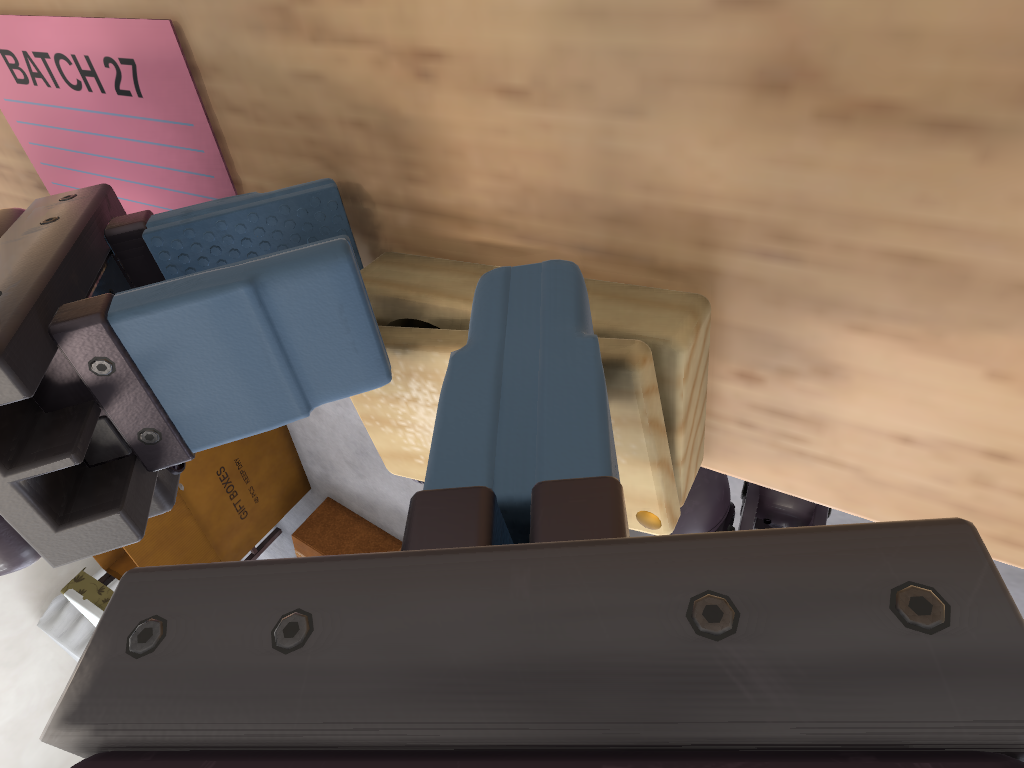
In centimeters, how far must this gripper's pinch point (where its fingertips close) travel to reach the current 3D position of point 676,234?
4.0

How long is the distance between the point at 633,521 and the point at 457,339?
65mm

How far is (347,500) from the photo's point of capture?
2359 millimetres

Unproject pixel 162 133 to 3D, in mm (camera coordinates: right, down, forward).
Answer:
(-115, -83, 208)

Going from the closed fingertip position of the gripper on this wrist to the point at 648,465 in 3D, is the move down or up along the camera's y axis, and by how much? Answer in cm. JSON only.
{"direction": "down", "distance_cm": 2.9}

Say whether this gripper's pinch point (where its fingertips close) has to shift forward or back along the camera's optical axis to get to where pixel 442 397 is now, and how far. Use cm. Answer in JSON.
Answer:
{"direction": "back", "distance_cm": 3.4}

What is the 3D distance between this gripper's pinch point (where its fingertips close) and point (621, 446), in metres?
0.04

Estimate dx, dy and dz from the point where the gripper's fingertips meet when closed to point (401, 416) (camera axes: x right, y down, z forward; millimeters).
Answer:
(-39, 19, 56)

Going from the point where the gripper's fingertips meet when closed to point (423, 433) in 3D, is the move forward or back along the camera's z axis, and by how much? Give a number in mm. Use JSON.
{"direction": "forward", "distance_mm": 55}

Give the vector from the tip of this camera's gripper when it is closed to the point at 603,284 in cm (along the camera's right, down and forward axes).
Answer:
(1.6, -1.5, 2.5)

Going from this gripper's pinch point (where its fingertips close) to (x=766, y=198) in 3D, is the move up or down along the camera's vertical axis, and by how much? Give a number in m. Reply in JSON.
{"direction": "up", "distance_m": 0.028}

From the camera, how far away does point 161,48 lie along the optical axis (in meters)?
0.18

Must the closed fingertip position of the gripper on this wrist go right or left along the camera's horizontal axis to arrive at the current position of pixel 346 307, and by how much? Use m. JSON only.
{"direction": "left", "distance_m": 0.044}

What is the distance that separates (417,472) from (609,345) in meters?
0.09

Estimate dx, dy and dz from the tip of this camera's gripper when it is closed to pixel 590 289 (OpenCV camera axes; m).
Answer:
(0.013, -0.013, 0.024)

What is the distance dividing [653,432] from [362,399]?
93mm

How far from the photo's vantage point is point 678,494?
0.16m

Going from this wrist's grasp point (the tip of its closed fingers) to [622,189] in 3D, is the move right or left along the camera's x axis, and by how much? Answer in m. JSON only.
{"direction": "right", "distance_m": 0.018}

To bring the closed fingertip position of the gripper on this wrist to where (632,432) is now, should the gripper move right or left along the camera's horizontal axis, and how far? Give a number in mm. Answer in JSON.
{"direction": "right", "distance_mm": 21}

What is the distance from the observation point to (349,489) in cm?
229.1
